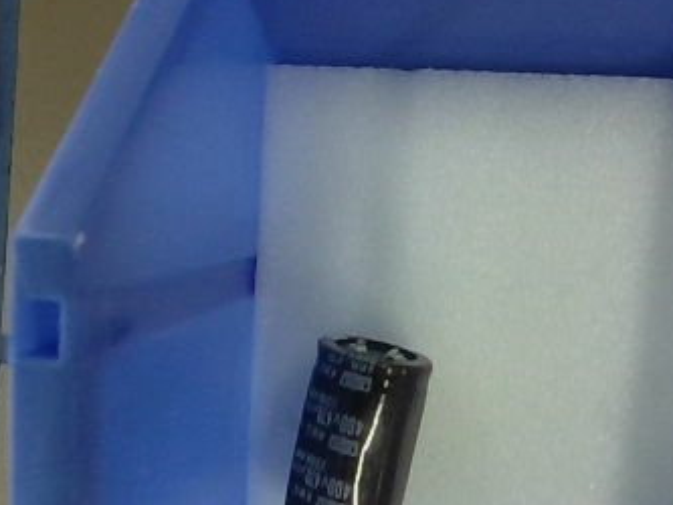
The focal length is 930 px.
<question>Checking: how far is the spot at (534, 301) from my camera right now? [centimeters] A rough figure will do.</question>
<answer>26</answer>
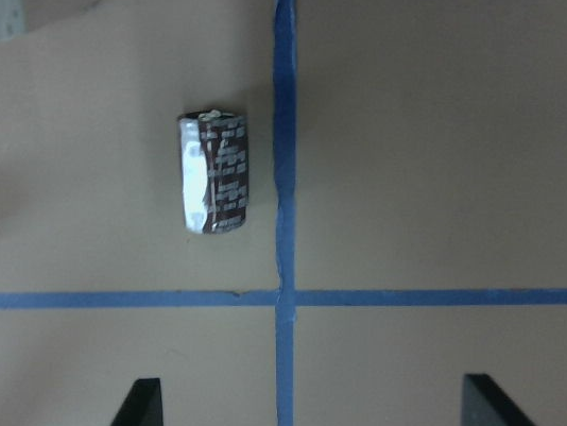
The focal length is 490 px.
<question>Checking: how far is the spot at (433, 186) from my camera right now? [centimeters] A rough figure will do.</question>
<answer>25</answer>
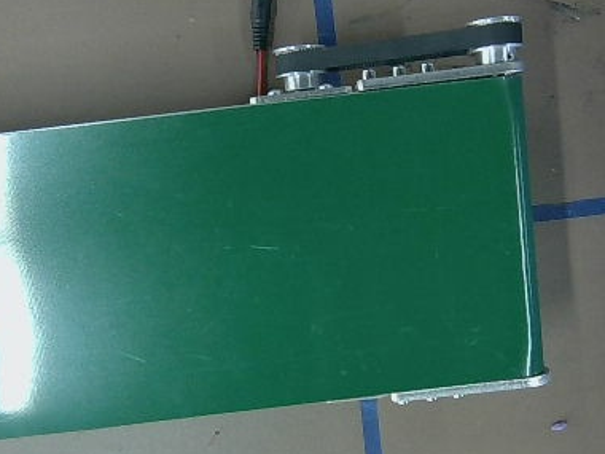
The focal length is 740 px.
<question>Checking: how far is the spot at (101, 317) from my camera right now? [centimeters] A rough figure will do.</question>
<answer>37</answer>
